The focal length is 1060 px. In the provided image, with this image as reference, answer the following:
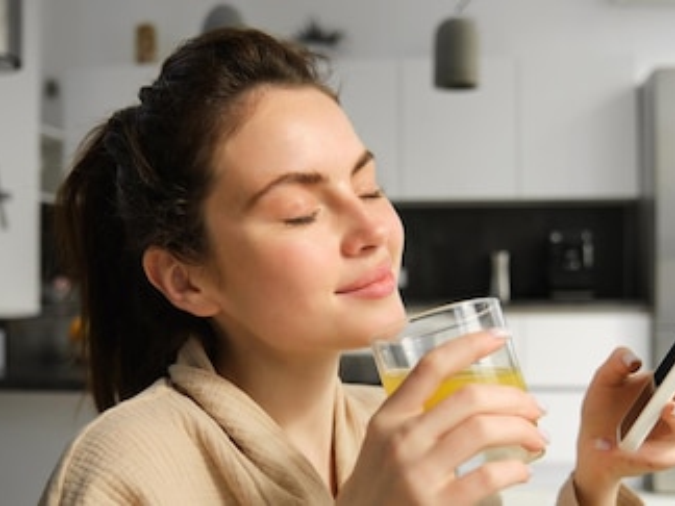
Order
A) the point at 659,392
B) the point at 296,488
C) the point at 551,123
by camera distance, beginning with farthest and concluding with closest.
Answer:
1. the point at 551,123
2. the point at 296,488
3. the point at 659,392

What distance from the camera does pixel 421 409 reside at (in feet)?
2.31

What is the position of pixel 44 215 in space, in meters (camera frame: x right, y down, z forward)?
(-1.56, -0.20, 5.70)

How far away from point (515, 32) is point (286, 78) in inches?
203

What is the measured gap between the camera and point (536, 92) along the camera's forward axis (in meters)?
5.48

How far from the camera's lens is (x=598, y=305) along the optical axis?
207 inches

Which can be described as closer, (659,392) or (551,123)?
(659,392)

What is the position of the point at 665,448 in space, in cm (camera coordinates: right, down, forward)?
(29, 17, 91)

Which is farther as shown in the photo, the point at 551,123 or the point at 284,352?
the point at 551,123

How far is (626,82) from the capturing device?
17.8 ft

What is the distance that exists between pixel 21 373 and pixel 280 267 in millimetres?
2626

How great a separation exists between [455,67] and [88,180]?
8.62 ft

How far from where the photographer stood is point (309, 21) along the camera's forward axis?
5962 millimetres

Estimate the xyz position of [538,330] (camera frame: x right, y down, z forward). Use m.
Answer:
(0.99, 0.38, 5.21)

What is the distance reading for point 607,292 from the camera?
594cm

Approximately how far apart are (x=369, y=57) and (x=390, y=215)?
5.10m

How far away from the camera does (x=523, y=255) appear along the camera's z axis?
598 centimetres

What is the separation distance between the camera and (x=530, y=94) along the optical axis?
18.0ft

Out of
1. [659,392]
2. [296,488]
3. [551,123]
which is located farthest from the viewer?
[551,123]

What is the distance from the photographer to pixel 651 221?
5178mm

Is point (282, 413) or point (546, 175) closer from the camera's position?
point (282, 413)

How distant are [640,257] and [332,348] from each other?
4.92 metres

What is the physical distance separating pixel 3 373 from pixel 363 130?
267 cm
